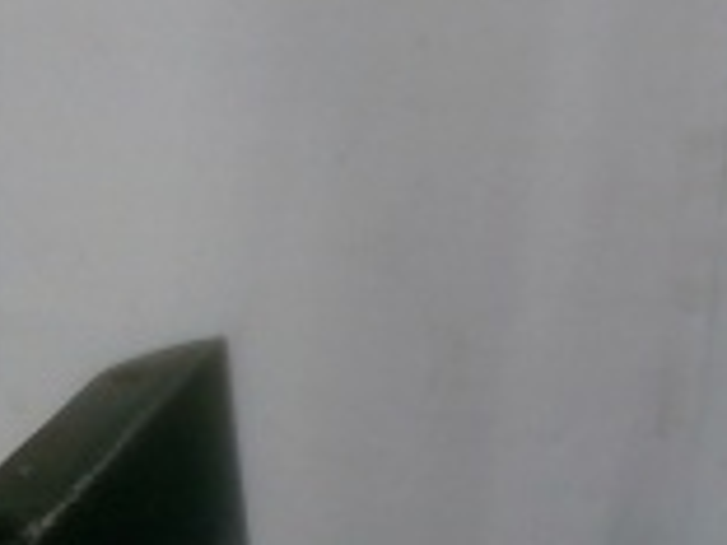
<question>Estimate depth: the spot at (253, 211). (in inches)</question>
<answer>It's roughly 10 in from the lens.</answer>
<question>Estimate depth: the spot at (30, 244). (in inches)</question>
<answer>It's roughly 11 in from the lens.</answer>
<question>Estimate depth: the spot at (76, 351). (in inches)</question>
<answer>It's roughly 11 in from the lens.</answer>
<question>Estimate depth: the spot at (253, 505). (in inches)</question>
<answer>It's roughly 10 in from the lens.</answer>
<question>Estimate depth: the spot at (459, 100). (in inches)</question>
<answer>It's roughly 9 in from the lens.</answer>
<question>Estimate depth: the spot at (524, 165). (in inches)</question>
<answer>It's roughly 9 in from the lens.</answer>
